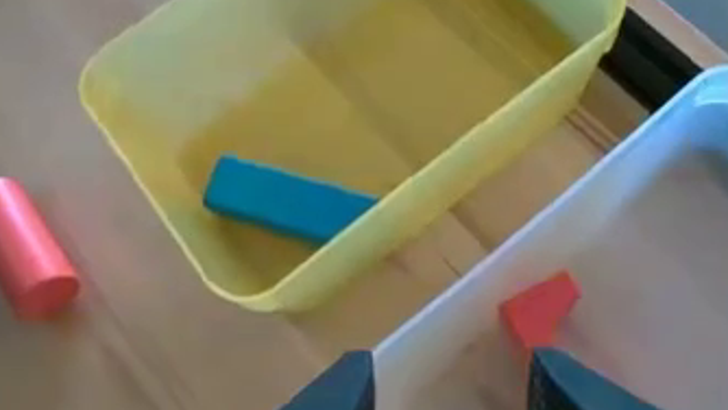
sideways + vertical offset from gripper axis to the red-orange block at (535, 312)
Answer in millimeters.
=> Right 45 millimeters, down 58 millimeters.
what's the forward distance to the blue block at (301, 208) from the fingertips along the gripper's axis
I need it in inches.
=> 7.8 inches.
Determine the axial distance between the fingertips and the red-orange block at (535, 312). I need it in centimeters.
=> 14.8 centimeters.
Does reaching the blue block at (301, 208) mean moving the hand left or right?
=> Left.
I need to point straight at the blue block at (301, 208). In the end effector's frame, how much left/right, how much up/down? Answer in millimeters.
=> Left 48 millimeters, down 32 millimeters.
